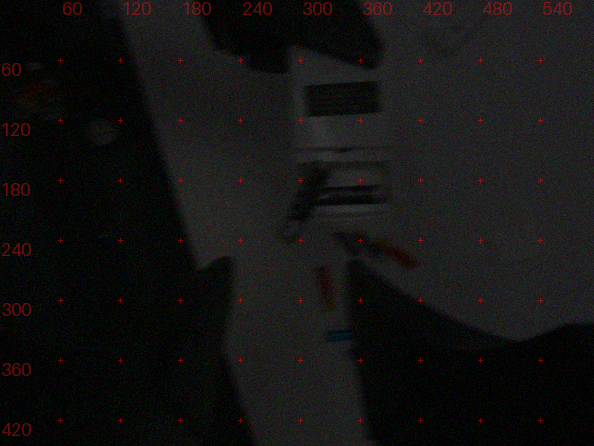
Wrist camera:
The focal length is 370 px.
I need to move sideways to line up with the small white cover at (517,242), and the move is 21.8 centimetres to the right.
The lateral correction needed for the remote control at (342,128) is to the right.
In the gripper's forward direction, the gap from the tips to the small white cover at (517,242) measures 12.9 centimetres.
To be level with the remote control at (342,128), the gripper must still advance 6.9 centimetres.
